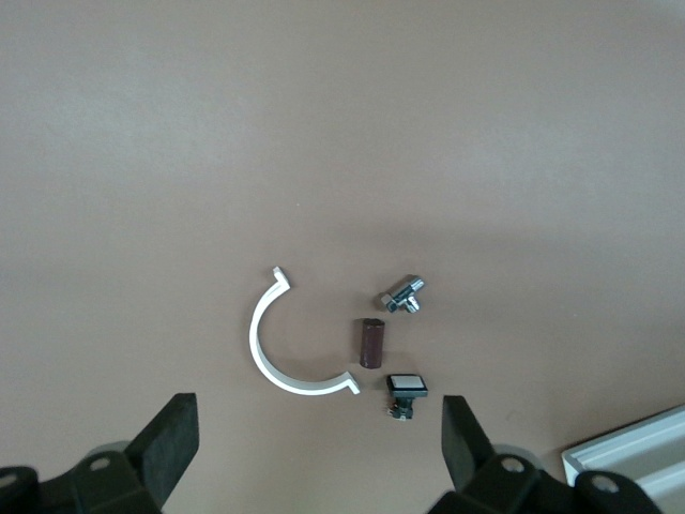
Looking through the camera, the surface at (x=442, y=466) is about 0.626 meters away.
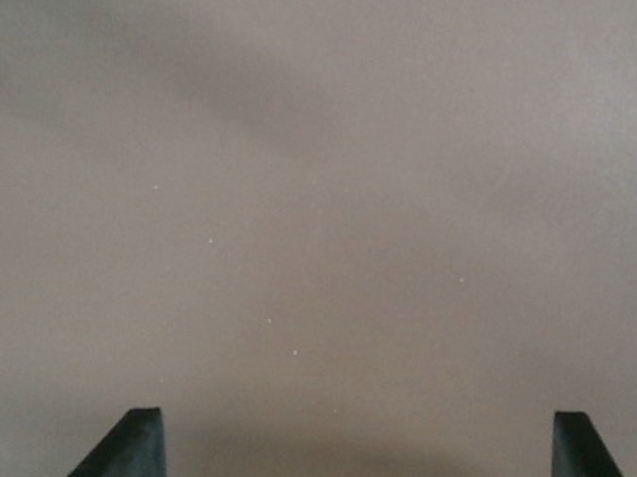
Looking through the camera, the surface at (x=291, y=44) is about 0.343 meters away.
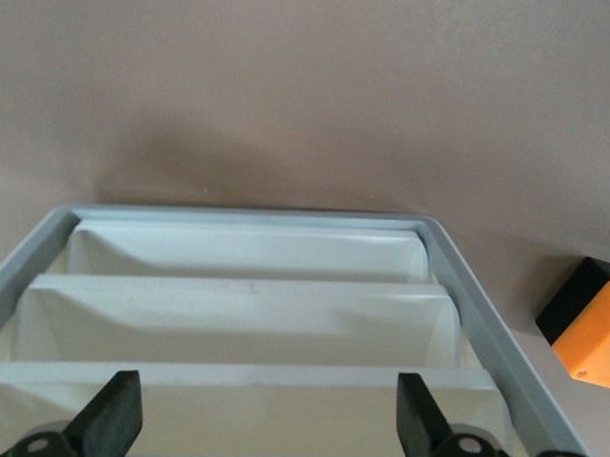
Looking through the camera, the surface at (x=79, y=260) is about 0.300 meters away.
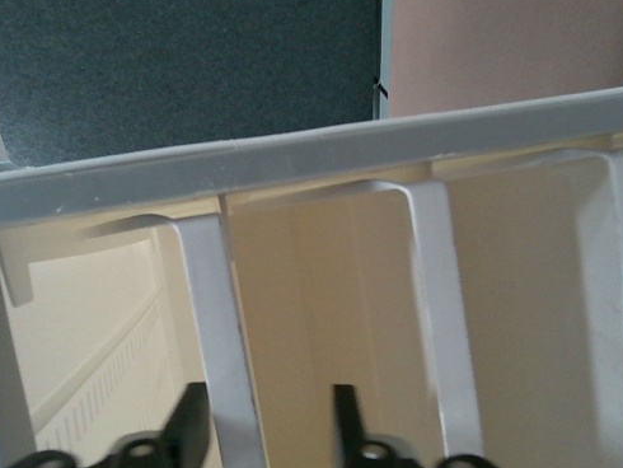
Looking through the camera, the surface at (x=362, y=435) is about 0.127 meters away.
